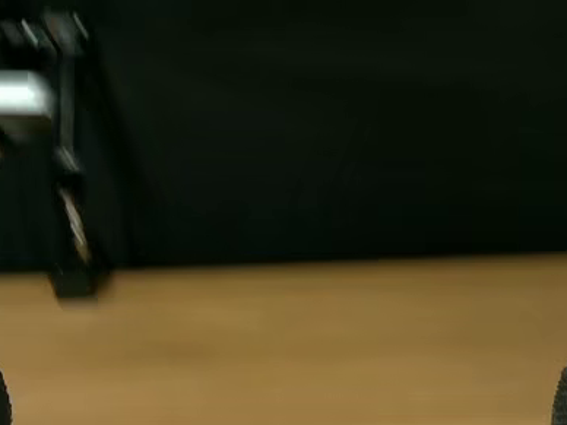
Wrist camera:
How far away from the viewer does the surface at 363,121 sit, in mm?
Around 682 mm.
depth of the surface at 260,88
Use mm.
665 mm from the camera.
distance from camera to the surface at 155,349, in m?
0.582 m.
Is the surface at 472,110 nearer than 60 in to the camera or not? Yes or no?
Yes.
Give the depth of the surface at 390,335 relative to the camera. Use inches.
Depth: 23.3 in.
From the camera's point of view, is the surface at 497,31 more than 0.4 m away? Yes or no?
Yes.
